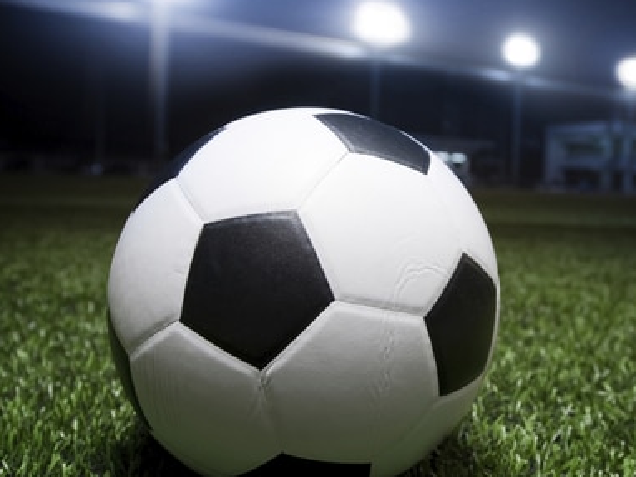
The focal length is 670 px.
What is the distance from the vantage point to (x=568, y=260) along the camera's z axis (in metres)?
5.73

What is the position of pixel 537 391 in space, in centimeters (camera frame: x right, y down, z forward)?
(71, 49, 212)

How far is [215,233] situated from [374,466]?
0.54 meters

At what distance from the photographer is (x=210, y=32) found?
105ft

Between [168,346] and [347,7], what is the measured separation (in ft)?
93.4

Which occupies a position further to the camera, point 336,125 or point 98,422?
point 98,422

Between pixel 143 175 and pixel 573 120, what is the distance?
29.3m

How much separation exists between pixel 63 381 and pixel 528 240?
622 cm

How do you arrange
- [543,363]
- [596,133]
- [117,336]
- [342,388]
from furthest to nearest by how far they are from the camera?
[596,133]
[543,363]
[117,336]
[342,388]

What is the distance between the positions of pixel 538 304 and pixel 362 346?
2.71 meters

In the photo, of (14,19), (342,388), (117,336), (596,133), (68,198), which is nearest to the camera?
(342,388)

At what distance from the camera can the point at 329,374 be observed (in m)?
1.19

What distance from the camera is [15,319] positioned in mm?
3193

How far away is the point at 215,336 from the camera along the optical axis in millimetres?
1240

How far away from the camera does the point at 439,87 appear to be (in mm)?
36249

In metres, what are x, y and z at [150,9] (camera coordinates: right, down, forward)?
(-6.69, -9.30, 27.48)

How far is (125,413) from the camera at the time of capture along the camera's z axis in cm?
195

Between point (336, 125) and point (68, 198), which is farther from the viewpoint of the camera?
point (68, 198)

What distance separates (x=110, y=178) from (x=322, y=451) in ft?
75.5

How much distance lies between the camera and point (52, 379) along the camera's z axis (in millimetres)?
2283

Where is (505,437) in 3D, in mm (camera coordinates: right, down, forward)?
(487, 513, 1709)

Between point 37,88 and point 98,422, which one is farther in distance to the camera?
point 37,88

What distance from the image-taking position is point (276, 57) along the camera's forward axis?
32918mm
